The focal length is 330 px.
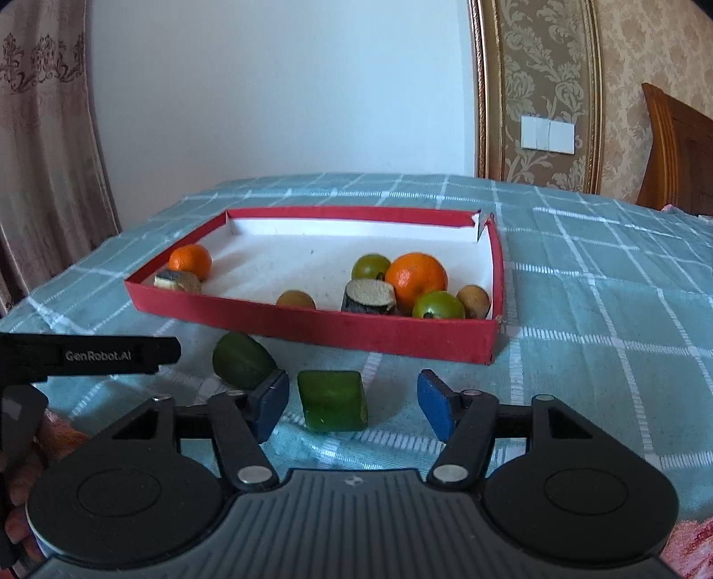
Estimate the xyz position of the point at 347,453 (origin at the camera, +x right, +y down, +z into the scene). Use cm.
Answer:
(-0.3, 7.6, 15.0)

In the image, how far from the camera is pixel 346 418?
0.151 metres

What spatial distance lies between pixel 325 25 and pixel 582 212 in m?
0.783

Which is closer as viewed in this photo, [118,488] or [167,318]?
[118,488]

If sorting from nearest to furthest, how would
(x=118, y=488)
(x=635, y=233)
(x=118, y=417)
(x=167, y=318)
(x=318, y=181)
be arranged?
(x=118, y=488) → (x=118, y=417) → (x=167, y=318) → (x=635, y=233) → (x=318, y=181)

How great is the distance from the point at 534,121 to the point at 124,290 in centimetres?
94.4

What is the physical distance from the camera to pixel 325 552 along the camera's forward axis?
0.038 meters

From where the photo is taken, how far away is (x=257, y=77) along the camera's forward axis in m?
0.762

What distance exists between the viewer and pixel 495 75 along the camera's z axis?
0.638 metres

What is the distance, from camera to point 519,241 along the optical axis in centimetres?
34.5

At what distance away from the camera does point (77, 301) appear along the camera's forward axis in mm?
308

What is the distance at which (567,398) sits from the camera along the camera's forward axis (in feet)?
0.522

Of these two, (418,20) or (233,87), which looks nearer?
(418,20)

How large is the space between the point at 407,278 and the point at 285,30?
88.5cm

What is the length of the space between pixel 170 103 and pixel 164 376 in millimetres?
984

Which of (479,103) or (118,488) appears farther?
(479,103)

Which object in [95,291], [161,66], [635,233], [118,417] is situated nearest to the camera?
[118,417]

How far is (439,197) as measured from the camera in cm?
48.7

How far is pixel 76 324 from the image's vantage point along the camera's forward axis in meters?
0.263

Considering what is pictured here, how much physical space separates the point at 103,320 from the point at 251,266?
171 mm

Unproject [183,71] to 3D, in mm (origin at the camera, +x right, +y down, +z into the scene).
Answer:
(-513, -685, 739)

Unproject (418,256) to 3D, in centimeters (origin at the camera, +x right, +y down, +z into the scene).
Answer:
(4.6, -2.9, 23.0)

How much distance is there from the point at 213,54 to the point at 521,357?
3.439ft
